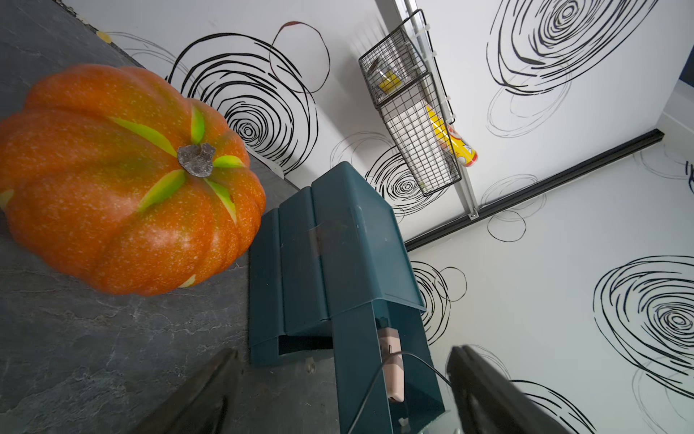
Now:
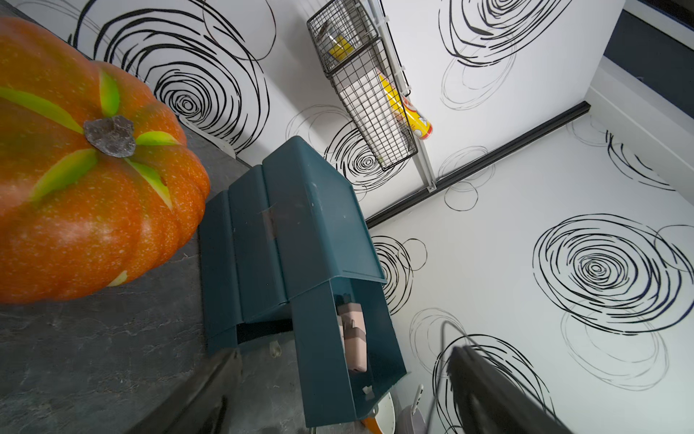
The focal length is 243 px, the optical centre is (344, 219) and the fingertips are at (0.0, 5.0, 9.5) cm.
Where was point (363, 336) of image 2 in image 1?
[400, 364]
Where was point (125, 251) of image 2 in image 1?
[198, 258]
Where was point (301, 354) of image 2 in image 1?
[340, 373]
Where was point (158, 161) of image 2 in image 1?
[228, 181]
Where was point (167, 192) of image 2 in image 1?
[234, 208]
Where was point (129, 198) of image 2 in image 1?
[206, 212]
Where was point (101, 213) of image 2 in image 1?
[185, 224]
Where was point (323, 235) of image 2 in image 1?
[367, 257]
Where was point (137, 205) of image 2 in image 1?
[211, 218]
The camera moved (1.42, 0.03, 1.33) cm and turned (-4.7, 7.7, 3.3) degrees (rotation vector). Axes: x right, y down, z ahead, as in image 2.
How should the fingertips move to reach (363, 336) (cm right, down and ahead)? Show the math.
In image 1: (400, 364)
Lens distortion: small
Corrected for the turn = (400, 364) rotated by (4.7, -7.7, -3.3) degrees = (372, 333)
Shift in x = 372 − 363 = 9 px, too small to triangulate
Depth by eye ≈ 32.7 cm
Right of the camera ≈ 2.5 cm
Down from the camera ≈ 14.7 cm
Offset = (right, down, depth) − fingertips = (2.5, 14.7, 32.7) − (0.0, 5.0, 9.5) = (2.5, 9.7, 23.2) cm
Would closing now pinch that exact spot? no
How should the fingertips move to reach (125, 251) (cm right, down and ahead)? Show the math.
In image 1: (198, 258)
Lens distortion: small
Corrected for the turn = (198, 258) rotated by (4.7, -7.7, -3.3) degrees = (154, 251)
Shift in x = 154 − 125 = 29 px
Pixels from centre = 154 − 344 = -190 px
Depth = (focal length × move right − pixels from centre × move ahead) / shift = (243 × 1.42 − (-190) × 1.33) / 29 = (345.06 − (-252.7)) / 29 = 597.76 / 29 = 20.6 cm
Right of the camera = (x − centre x) × depth / focal length = (125 − 344) × 20.6 / 243 = -18.6 cm
Down from the camera = (y − centre y) × depth / focal length = (251 − 219) × 20.6 / 243 = 2.7 cm
Offset = (right, down, depth) − fingertips = (-18.6, 2.7, 20.6) − (0.0, 5.0, 9.5) = (-18.6, -2.3, 11.1) cm
Would closing now pinch that exact spot? no
